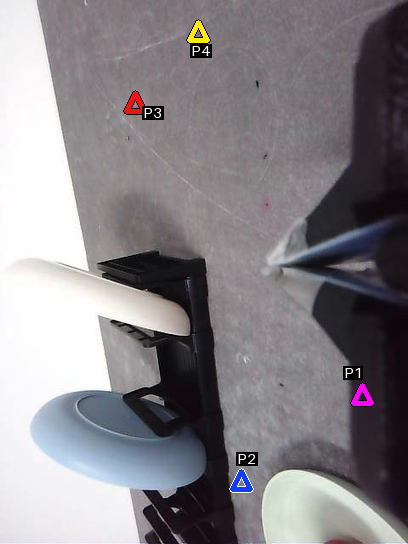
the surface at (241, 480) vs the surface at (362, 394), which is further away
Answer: the surface at (241, 480)
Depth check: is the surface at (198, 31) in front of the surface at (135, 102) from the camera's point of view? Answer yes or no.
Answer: yes
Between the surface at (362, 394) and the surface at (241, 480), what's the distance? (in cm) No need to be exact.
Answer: 44 centimetres
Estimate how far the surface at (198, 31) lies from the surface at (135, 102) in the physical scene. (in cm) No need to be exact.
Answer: 14 centimetres
